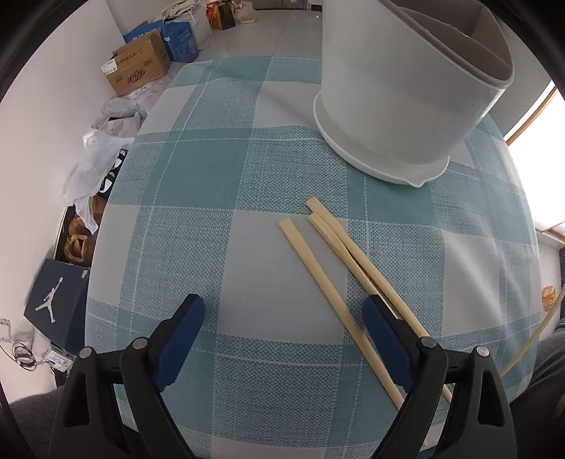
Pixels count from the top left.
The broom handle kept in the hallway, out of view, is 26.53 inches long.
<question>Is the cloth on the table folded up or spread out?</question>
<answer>It is spread out over the table.</answer>
<question>What depth does the camera see the spot at 252,91 at?</question>
<answer>About 172 mm from the camera.</answer>
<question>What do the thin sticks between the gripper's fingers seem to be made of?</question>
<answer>Light-coloured wood, perhaps bamboo.</answer>
<question>Could you estimate how far the checked tablecloth seen at 198,184 is from the camera?</question>
<answer>It's roughly 143 mm from the lens.</answer>
<question>Please tell me the depth of the spot at 266,62 as seen from the camera.</question>
<answer>Maybe 190 mm.</answer>
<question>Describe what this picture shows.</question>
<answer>A gripper with black fingers is held over a table covered with a blue-green and grey checked cloth. Three thin, light-coloured sticks lie on the cloth near a large white container. Boxes and plastic bags sit on the floor beside the table.</answer>
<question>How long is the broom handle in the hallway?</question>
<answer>The broom handle in the hallway is 26.53 inches long.</answer>
<question>Could you estimate how far the spot at 372,328 is from the camera?</question>
<answer>It's about 98 mm away.</answer>
